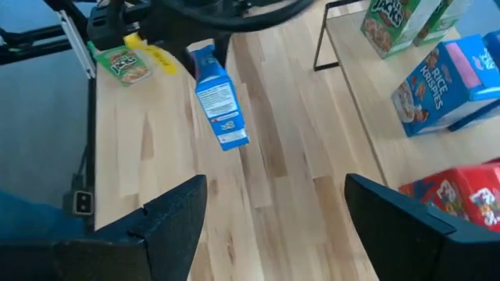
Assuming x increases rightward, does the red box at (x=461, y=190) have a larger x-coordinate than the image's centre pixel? Yes.
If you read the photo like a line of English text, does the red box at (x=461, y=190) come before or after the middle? After.
